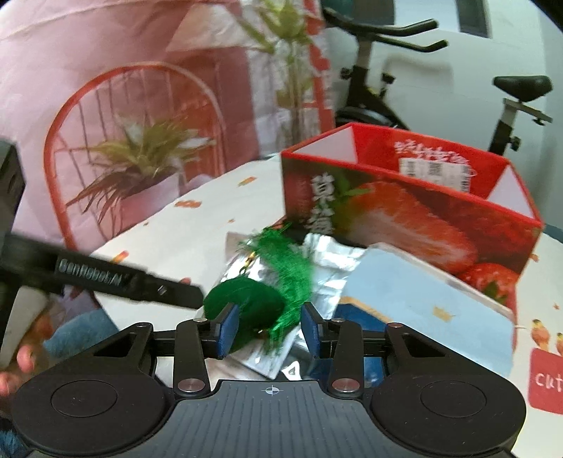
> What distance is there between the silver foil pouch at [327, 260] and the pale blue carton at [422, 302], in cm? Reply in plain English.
A string stretched from the silver foil pouch at [327, 260] to the pale blue carton at [422, 302] would measure 9.9 centimeters.
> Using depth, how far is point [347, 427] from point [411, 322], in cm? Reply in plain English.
distance from point [347, 427] to point [411, 322] is roughly 14.6 centimeters
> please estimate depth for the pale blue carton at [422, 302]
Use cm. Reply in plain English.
From the lens, the pale blue carton at [422, 302] is about 17.9 centimeters away.
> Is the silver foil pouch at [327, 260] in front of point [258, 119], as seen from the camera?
Yes
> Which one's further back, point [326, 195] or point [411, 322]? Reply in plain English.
Comparing point [411, 322] and point [326, 195], the more distant object is point [326, 195].
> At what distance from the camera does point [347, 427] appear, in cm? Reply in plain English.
The distance from the camera to point [347, 427] is 4.6 centimeters.
